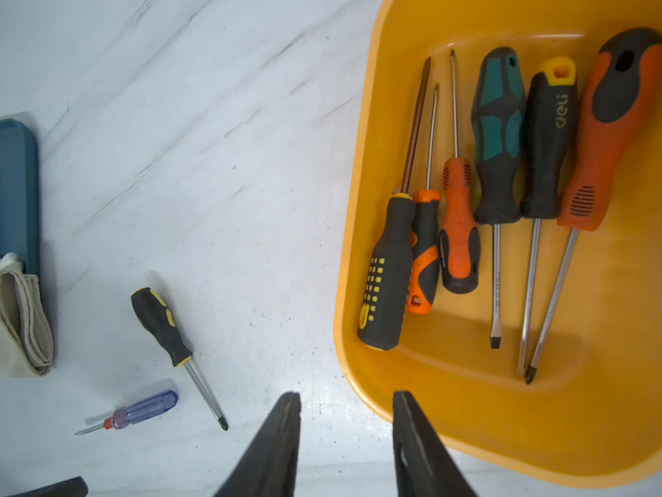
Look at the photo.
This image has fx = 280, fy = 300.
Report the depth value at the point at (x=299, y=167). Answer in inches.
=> approx. 9.6 inches
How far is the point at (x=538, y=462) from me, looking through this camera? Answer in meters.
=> approx. 0.129 meters
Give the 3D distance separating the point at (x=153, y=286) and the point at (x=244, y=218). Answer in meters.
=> approx. 0.135 meters
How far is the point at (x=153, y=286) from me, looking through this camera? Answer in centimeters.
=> approx. 31.2 centimeters
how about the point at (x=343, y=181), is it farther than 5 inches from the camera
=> yes
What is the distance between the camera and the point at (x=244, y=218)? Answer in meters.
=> approx. 0.266 meters
